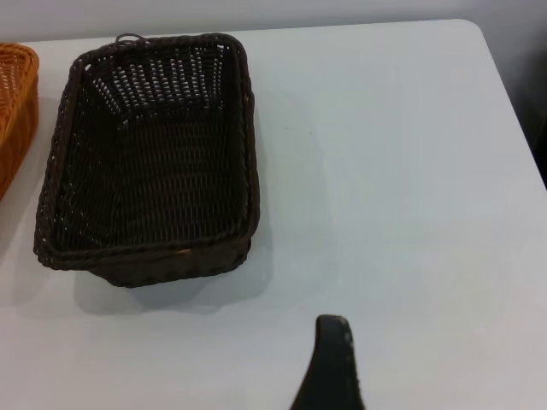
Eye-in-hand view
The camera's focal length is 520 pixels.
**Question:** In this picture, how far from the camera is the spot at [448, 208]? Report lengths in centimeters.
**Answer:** 55.7 cm

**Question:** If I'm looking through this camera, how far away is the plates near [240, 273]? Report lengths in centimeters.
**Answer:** not visible

